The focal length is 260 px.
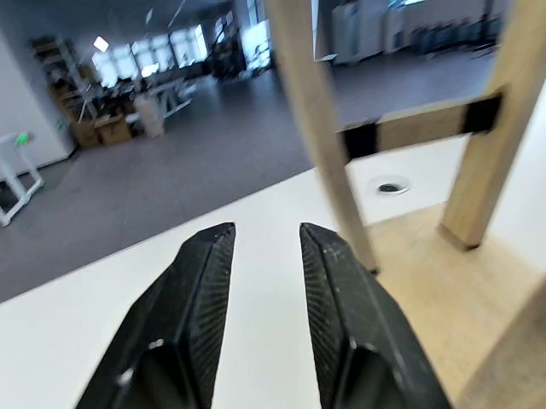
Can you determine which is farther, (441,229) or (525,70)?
(441,229)

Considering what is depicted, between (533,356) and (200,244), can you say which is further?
(533,356)

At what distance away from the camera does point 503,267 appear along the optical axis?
0.660 feet

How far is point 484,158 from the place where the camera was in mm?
192

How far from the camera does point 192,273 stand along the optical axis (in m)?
0.064

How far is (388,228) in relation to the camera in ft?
0.874

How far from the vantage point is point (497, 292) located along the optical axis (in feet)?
0.610

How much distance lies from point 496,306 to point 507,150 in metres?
0.107

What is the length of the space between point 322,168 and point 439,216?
6.96 inches

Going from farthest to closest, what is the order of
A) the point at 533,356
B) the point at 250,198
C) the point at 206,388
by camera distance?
the point at 250,198 > the point at 533,356 > the point at 206,388

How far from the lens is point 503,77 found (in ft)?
0.562

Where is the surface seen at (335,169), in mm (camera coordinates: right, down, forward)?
(37, -29, 153)

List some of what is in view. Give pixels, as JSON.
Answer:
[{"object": "ceiling light", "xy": [101, 44]}, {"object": "white wall", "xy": [20, 111]}]

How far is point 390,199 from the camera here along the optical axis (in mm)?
351

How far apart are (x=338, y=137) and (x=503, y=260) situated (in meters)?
0.179

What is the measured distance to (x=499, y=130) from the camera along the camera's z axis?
17.7 centimetres

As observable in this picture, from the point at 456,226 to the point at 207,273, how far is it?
0.243 m

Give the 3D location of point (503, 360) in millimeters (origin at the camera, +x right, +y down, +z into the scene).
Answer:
(138, 86, 153)
